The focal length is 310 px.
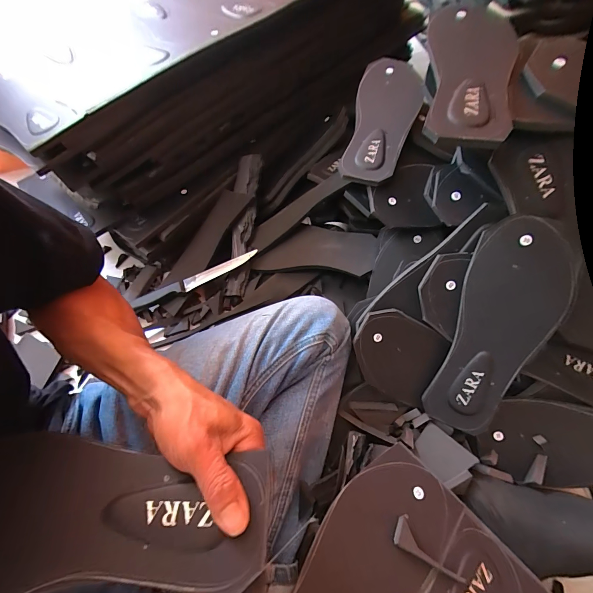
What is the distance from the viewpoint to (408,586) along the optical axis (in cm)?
27.5

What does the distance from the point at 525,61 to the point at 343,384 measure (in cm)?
43.6

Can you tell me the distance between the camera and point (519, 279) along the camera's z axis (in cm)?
34.1

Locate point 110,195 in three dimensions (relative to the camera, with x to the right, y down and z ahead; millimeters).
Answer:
(-292, -157, 486)

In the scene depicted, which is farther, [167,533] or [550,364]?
[550,364]

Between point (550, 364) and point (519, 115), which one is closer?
point (519, 115)

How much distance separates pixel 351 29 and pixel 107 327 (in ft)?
2.200

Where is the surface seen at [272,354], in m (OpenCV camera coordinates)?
(-0.029, 0.069, 0.362)

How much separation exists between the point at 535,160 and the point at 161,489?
18.00 inches

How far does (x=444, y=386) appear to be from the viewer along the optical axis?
0.380 m

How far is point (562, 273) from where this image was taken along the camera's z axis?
1.055 ft

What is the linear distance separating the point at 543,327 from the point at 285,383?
29.3cm

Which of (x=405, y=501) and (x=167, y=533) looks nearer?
(x=167, y=533)

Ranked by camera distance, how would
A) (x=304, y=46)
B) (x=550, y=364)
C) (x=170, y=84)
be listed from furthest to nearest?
(x=304, y=46) > (x=170, y=84) > (x=550, y=364)

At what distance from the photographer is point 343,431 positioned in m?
0.407

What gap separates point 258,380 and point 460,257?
10.98 inches

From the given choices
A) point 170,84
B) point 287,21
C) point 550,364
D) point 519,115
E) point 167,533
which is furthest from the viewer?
point 287,21

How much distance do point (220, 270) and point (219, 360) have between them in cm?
20.8

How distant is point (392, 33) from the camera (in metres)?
0.647

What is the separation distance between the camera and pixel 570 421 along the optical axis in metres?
0.365

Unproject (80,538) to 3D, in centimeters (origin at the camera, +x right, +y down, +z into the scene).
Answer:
(-13.5, 15.1, 19.3)

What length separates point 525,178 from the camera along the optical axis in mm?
332

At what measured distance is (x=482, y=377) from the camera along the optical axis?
0.360 metres
